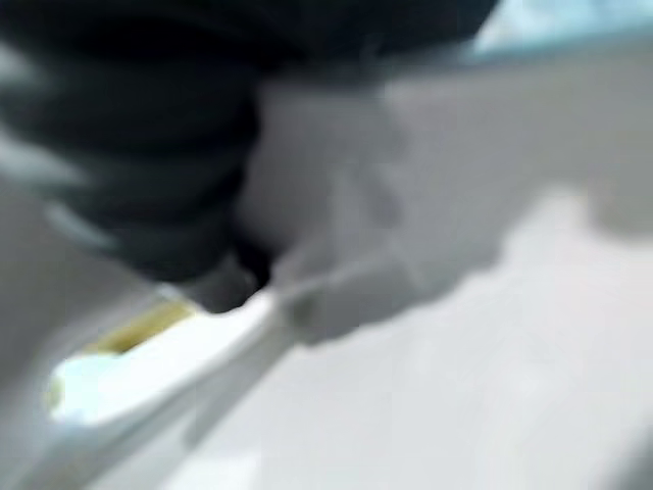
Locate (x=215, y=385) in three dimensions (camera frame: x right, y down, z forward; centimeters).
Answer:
(-3.3, 4.2, 11.0)

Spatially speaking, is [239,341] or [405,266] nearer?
[405,266]

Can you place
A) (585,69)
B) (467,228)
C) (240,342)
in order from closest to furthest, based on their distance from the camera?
(585,69), (467,228), (240,342)

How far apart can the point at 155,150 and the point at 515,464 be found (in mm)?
100

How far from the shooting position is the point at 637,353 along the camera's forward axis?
2.76 inches

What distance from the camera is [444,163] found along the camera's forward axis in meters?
0.079

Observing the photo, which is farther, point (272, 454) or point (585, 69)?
point (272, 454)

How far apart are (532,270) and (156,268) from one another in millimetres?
95

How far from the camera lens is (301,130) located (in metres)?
0.079

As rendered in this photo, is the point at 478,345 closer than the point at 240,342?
Yes

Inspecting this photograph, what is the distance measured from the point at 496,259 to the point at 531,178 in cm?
2.2

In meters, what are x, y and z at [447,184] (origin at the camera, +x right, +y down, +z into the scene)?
(0.034, -0.019, 0.081)

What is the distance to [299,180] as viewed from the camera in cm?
8.6

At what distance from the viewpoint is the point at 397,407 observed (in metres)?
0.087

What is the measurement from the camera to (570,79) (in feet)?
0.219

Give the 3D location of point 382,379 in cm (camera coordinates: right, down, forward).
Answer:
(2.0, 3.4, 9.2)

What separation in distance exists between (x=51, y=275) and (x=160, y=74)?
6.7 cm

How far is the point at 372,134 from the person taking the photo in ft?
0.256

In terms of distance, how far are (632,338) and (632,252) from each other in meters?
0.020

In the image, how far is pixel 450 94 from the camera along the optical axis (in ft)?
0.234

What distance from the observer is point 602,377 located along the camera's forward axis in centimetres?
7.3

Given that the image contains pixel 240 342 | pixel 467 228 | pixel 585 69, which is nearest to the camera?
pixel 585 69

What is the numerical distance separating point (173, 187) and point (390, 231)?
0.057m
